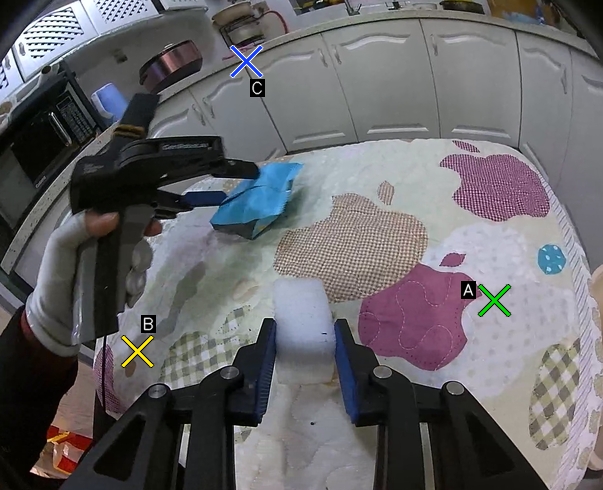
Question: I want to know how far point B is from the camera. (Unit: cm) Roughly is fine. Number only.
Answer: 20

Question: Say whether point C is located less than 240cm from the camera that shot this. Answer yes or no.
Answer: yes

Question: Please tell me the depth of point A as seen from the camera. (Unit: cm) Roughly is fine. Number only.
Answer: 12

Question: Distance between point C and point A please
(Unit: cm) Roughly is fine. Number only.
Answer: 141

